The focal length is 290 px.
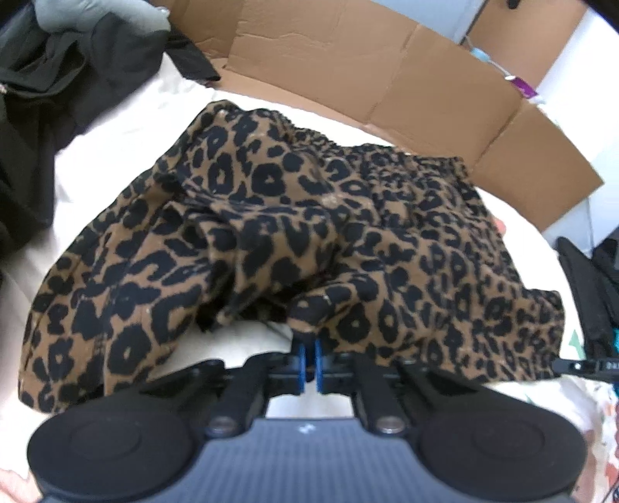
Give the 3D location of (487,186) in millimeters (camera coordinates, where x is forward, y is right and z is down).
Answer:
(479, 362, -171)

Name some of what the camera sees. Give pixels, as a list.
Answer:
- brown-and-black leopard-print fabric garment (294, 216)

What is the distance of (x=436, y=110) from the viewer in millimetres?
406

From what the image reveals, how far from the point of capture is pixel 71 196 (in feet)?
0.594

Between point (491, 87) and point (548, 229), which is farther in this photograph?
point (548, 229)

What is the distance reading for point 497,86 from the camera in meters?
0.330

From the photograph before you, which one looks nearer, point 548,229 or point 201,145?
point 201,145

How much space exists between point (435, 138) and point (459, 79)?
124 millimetres

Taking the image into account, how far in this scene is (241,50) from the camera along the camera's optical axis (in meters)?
0.420

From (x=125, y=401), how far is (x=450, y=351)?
21.6 centimetres

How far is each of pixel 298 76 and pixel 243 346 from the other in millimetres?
494

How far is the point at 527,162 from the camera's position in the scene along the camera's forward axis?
0.399m

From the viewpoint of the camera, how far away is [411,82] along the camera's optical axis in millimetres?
390

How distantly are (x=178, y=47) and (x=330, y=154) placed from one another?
1.196ft

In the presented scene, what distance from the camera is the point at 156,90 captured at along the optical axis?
0.257 m

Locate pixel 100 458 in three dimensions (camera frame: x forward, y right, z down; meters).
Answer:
(0.040, -0.047, 0.042)

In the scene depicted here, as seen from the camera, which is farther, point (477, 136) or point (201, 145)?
point (477, 136)

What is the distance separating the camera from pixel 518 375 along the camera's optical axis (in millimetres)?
214
